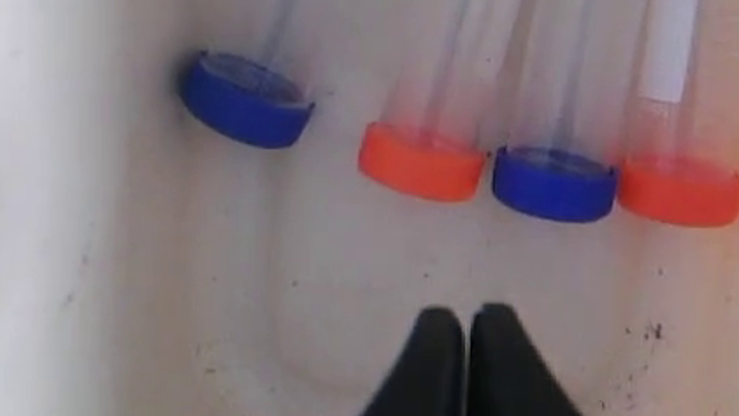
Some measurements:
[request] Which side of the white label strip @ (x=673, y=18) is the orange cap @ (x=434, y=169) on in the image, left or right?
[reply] left
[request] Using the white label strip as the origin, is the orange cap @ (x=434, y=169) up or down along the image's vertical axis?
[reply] down
